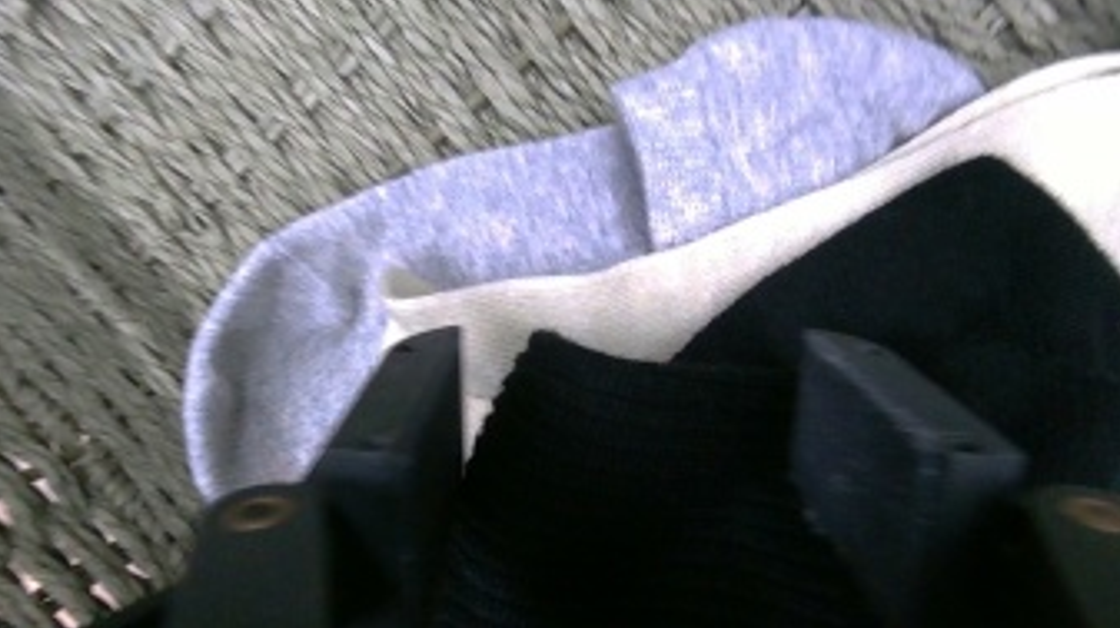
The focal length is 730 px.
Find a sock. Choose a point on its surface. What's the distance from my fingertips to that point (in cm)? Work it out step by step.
Where the fingertips would meet: at (624, 380), depth ≈ 11.2 cm
Sock: at (789, 98), depth ≈ 12.0 cm
Forward = object depth - fingertip depth = 12.0 - 11.2 = 0.8 cm
Right of the fingertips ≈ 2.8 cm
Down from the fingertips ≈ -4.7 cm
Straight-line distance = √(forward² + right² + down²) = √(0.8² + 2.8² + (-4.7)²) = 5.5 cm
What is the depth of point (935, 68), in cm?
12.0
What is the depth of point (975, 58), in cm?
13.1
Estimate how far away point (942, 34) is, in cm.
13.1
